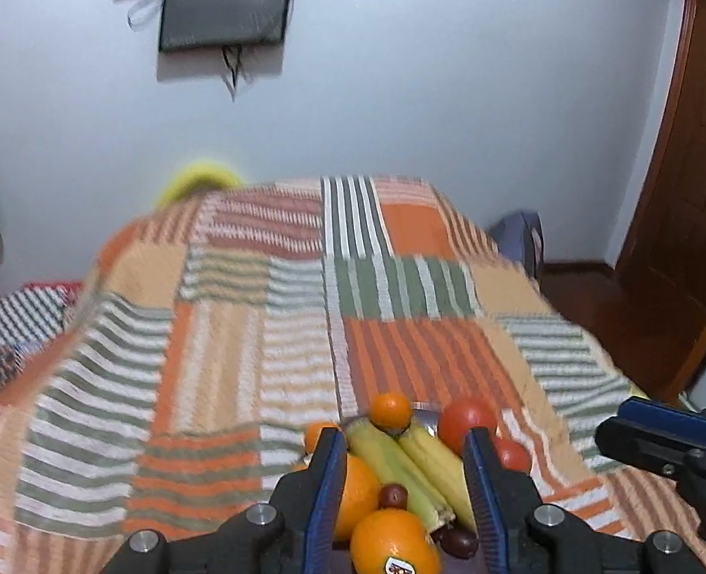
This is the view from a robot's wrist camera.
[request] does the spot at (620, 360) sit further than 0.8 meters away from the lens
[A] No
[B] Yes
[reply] B
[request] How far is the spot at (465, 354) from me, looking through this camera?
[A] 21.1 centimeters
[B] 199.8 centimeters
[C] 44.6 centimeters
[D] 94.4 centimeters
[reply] C
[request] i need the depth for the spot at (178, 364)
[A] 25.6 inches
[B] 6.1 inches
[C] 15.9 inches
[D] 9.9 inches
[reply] C
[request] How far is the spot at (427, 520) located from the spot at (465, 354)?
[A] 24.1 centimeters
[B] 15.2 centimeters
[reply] A
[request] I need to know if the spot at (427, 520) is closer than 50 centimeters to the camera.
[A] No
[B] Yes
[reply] B
